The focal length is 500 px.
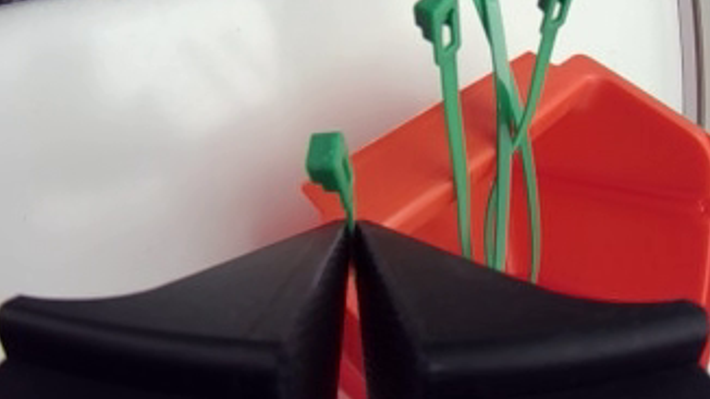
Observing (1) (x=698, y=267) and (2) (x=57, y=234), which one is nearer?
(2) (x=57, y=234)

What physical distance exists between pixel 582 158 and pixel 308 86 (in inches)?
4.60

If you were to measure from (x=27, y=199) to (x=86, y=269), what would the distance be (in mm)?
31

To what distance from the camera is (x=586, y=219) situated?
0.684 ft

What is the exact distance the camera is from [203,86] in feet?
0.53

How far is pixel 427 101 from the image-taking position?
0.22 meters

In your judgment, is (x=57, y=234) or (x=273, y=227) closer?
(x=57, y=234)

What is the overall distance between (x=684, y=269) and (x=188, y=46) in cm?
21.3

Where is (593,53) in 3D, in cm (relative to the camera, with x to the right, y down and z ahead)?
(15.7, -9.0, 28.7)

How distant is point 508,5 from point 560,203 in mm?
105

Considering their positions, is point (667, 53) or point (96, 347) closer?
point (96, 347)

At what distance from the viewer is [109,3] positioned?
0.14 meters

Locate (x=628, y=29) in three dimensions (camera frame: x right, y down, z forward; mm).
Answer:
(205, -117, 312)

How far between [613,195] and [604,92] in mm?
47

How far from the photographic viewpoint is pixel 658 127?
0.513 ft

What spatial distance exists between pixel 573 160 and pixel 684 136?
0.05m

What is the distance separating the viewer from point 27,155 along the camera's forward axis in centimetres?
13.3

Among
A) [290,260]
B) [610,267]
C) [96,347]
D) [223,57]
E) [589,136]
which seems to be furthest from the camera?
[610,267]

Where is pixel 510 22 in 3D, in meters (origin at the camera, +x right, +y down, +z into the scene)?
(0.082, -0.089, 0.236)

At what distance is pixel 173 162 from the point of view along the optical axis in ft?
0.53

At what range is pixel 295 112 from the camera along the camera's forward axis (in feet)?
0.60

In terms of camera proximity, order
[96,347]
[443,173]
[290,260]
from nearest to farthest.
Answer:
1. [96,347]
2. [290,260]
3. [443,173]

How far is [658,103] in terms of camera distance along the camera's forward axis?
0.510 feet
